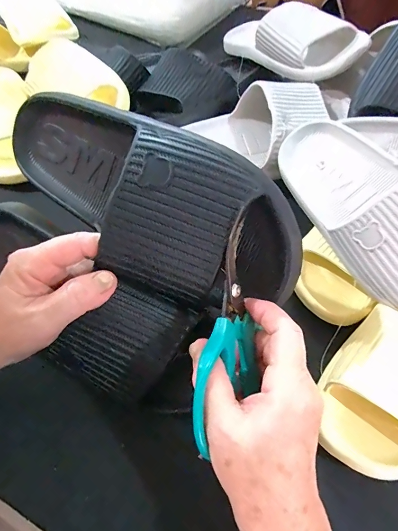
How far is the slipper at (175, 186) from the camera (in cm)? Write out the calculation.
Opposite edges: (13, 148), (302, 260)
Physical span across the view ≈ 22.8 cm
Span in pixels = √((302 − 13)² + (260 − 148)²) = 310 px
Focal length ≈ 340 px
Depth = focal length × physical span / span in pixels = 340 × 22.8 / 310 = 25.0 cm
